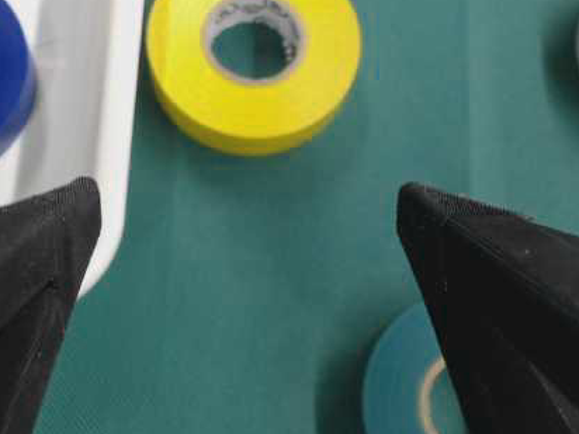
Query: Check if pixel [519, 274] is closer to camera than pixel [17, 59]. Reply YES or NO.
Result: YES
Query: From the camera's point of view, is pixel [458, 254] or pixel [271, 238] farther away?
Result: Pixel [271, 238]
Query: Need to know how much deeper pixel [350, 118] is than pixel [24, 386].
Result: 18.8 cm
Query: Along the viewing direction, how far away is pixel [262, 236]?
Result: 30.3 cm
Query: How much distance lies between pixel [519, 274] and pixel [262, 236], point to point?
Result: 19.1 cm
